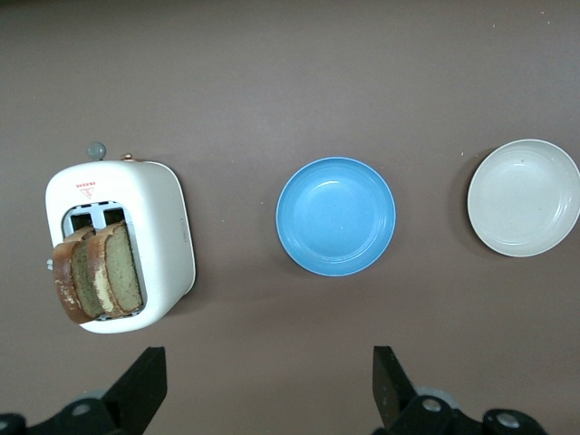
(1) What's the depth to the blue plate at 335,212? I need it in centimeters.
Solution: 59.8 cm
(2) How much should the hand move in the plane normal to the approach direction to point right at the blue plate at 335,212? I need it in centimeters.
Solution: Right by 8.2 cm and up by 3.9 cm
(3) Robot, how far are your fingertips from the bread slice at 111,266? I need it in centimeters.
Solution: 30.1 cm
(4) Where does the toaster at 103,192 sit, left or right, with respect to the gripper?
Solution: Left
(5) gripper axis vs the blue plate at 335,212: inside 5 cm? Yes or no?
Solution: No
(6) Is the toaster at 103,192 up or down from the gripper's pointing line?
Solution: Up
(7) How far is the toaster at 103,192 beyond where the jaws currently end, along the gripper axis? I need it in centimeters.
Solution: 27.5 cm
